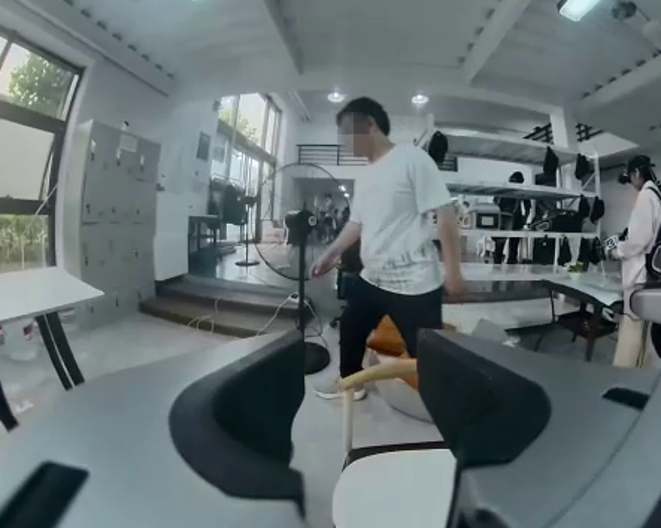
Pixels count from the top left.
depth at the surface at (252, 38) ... 5.2ft.
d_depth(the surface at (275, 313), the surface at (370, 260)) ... 4.3ft.
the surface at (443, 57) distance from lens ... 5.4ft.
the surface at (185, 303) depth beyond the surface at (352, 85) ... 1.3ft.
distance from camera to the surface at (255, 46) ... 5.7ft.
